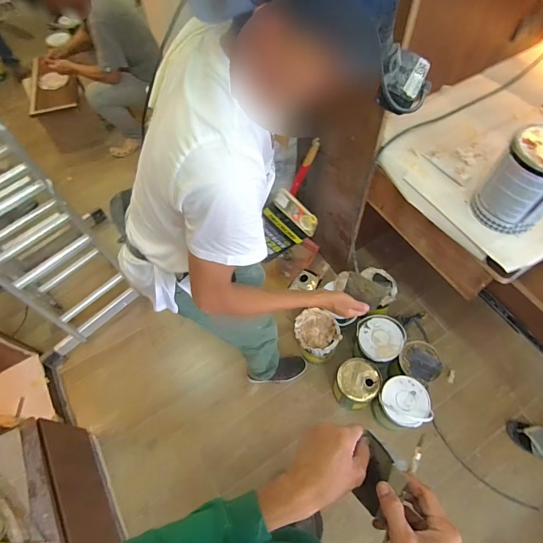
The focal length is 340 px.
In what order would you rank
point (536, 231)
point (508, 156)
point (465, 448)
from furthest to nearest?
point (465, 448)
point (536, 231)
point (508, 156)

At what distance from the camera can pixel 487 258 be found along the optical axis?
0.885 metres

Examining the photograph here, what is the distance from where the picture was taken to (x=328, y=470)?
0.392m

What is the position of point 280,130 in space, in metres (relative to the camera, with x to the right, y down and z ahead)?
(0.036, -0.528, 1.287)

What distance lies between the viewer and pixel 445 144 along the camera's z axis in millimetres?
1036

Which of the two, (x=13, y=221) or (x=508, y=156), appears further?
(x=13, y=221)

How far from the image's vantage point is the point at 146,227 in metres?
0.688

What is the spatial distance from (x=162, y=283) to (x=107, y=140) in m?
2.108

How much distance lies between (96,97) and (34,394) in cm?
159.6

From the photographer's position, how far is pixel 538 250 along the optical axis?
0.863 m

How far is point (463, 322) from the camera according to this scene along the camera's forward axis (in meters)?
1.601

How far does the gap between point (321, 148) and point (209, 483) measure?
1.342m

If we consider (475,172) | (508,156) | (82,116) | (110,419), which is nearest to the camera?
(508,156)

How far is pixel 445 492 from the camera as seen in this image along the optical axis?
1358 millimetres

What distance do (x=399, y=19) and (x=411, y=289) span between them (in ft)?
4.128

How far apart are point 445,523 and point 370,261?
5.080 feet

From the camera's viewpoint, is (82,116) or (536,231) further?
(82,116)

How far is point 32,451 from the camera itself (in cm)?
107.1

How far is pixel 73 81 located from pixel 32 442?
7.010 ft

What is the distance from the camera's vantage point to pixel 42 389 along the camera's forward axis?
4.945ft

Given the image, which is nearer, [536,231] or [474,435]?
[536,231]

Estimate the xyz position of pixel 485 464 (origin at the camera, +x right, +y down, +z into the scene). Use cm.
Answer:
(85.0, 76.4, 133.9)

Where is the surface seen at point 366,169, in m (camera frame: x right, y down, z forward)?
(0.320, -0.341, 1.141)
